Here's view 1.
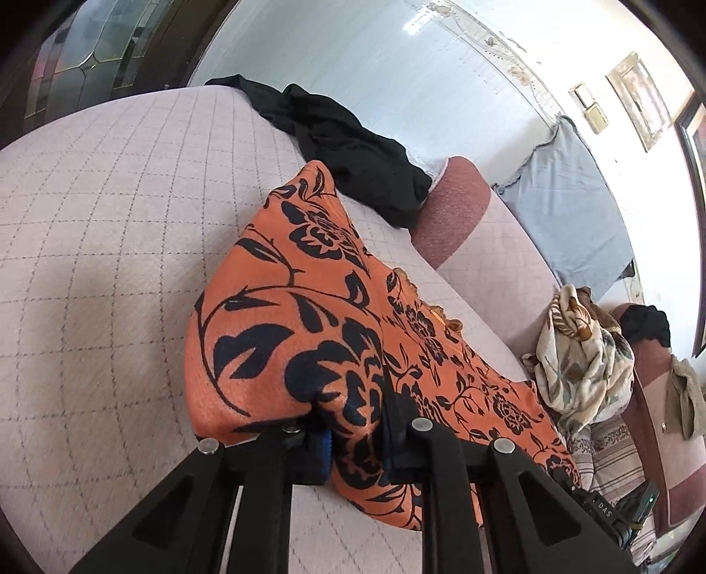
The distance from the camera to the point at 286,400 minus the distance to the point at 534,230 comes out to -51.7 centimetres.
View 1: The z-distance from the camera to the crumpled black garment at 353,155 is 36.7 centimetres.
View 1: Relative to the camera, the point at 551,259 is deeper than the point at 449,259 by 9.1 centimetres.
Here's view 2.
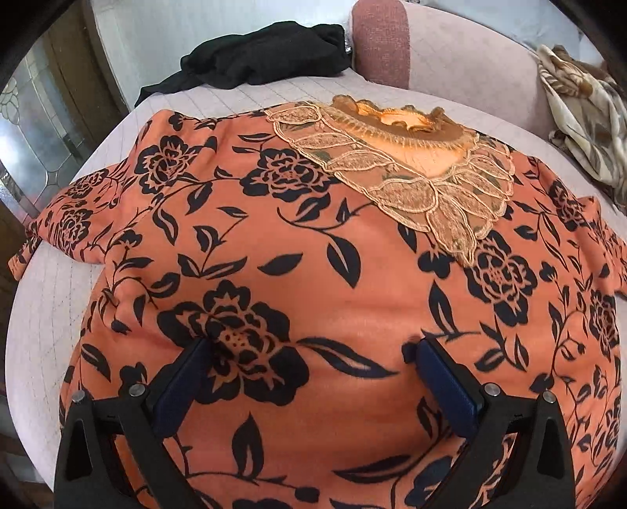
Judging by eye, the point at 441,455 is 8.4 centimetres from the camera.
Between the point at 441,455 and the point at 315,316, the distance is 10.5 centimetres.
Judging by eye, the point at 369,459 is 8.9 centimetres from the camera.
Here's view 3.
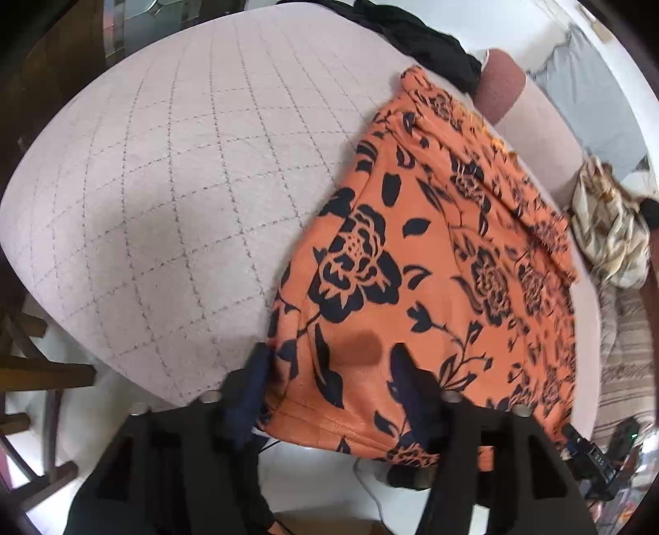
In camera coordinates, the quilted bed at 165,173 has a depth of 11.7 centimetres.
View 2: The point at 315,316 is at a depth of 12.5 centimetres.
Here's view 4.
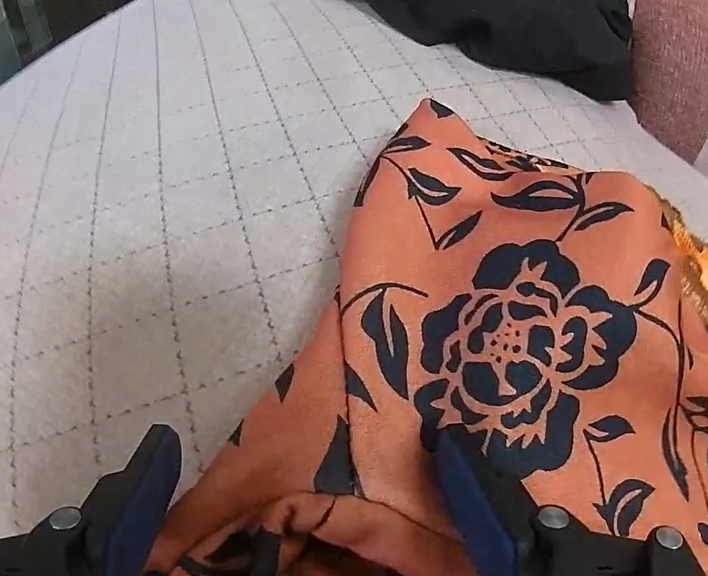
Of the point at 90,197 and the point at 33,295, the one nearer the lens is the point at 33,295.
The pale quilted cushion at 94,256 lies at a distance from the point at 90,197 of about 4.1 centimetres.
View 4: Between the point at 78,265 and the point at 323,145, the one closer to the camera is the point at 78,265.
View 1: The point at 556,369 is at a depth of 52.5 centimetres.
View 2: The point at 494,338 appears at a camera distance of 11.6 centimetres.
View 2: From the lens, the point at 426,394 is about 10.4 centimetres away.
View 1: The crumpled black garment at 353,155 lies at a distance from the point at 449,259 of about 28.8 centimetres.
